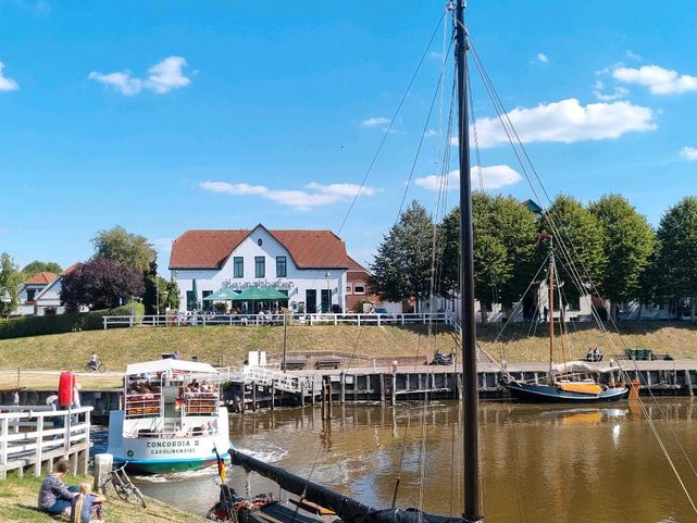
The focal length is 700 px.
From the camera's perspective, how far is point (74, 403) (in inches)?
913

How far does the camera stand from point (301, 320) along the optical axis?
5994cm

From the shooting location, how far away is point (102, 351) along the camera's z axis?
54.8 meters

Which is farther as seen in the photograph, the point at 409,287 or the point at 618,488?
the point at 409,287

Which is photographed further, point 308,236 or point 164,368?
point 308,236

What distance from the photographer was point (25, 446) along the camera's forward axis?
1568 centimetres

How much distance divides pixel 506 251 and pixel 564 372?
16.1 metres

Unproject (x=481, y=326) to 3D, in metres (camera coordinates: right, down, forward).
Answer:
(11.98, 5.91, 62.62)

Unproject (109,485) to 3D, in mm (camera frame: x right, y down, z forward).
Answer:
(-6025, 5652, 17652)

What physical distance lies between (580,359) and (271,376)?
2754 centimetres

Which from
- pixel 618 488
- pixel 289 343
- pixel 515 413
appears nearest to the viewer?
pixel 618 488

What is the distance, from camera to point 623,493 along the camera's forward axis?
2247cm

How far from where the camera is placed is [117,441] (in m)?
25.8

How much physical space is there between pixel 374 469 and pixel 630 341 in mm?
40437

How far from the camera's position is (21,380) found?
146ft

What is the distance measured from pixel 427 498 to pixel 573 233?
4342cm

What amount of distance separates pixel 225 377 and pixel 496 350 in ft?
82.5

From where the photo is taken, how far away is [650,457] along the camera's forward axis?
91.3ft

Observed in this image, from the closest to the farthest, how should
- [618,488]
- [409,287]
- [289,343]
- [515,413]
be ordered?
1. [618,488]
2. [515,413]
3. [289,343]
4. [409,287]

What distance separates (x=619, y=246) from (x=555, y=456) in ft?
124

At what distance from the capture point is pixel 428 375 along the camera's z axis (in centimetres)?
4838

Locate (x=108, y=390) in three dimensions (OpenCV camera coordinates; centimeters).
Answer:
(-1370, 740, 3999)

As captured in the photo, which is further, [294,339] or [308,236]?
[308,236]
